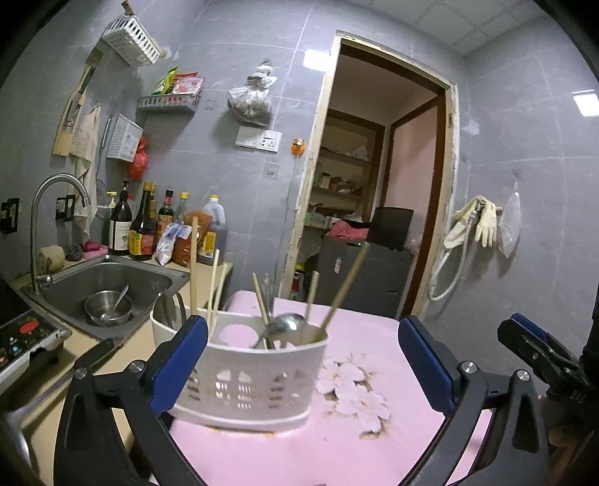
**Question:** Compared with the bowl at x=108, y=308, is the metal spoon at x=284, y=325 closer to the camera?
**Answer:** Yes

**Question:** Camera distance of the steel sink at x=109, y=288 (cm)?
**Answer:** 55.1 cm

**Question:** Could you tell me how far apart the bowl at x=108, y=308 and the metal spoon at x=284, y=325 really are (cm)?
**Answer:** 65.5 cm

